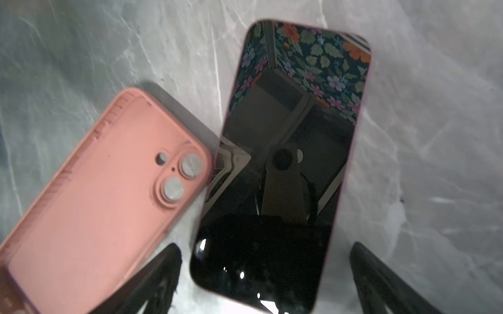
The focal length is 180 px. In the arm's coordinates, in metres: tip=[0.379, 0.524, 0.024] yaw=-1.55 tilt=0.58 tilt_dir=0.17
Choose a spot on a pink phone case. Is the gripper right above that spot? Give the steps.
Pink phone case: pixel (95, 207)
Going straight down, the gripper lands at: (261, 250)
Gap right in the image: about -0.106 m
Gap up in the image: about 0.020 m
Image right, in the arm's axes = (cos(yaw), sin(yaw)) = (cos(-1.55), sin(-1.55)) = (0.021, -1.000)
Image up, in the arm's axes = (-sin(yaw), cos(yaw)) = (1.000, 0.021)
Move = gap right * image right + gap up * image up = -0.106 * (0.021, -1.000) + 0.020 * (1.000, 0.021) = (0.018, 0.106) m
Target = tip + move = (0.379, 0.524) + (0.018, 0.106) = (0.397, 0.630) m
Distance to move = sqrt(0.018^2 + 0.106^2) = 0.108 m
Lined up (within 0.02 m)? 0.108 >= 0.02, so no
